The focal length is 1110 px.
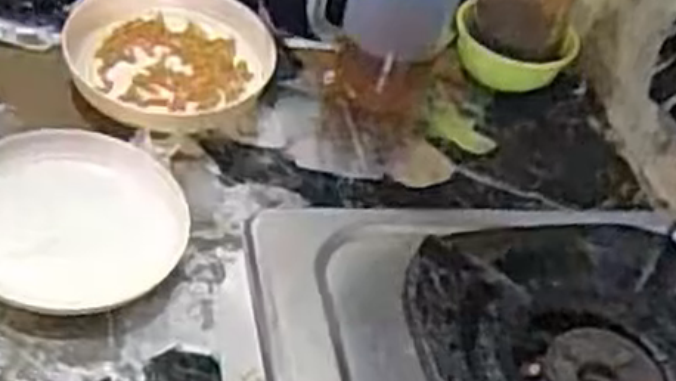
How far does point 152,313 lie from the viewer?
0.817 metres

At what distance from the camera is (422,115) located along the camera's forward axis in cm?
104.6

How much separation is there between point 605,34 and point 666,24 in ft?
0.354

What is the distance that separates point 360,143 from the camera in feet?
3.217

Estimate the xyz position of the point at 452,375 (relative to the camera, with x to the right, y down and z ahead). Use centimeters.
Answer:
(6.7, 11.2, 68.8)

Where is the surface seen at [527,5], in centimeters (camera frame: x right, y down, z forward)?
(17.2, -17.1, 107.2)

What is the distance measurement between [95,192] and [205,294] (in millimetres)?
118

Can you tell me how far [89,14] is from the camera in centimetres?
101.7

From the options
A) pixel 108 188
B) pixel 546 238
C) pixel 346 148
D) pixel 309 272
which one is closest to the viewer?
pixel 309 272

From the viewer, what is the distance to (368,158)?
971 mm

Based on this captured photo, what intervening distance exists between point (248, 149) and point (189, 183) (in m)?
0.066

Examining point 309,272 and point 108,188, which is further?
point 108,188

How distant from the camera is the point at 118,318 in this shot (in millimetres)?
795

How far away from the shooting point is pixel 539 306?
75.0 cm

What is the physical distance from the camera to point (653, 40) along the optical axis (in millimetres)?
1015

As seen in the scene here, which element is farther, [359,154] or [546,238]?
[359,154]

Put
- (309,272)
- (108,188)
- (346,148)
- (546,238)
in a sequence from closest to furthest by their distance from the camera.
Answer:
(309,272) → (546,238) → (108,188) → (346,148)

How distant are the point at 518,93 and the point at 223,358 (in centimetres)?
41.8

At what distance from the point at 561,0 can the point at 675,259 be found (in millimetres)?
367

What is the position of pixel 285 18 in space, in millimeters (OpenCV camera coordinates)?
(-49, -158, 1026)

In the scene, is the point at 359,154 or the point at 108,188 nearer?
the point at 108,188

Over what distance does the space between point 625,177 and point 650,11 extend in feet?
0.487

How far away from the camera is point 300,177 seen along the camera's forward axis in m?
0.953
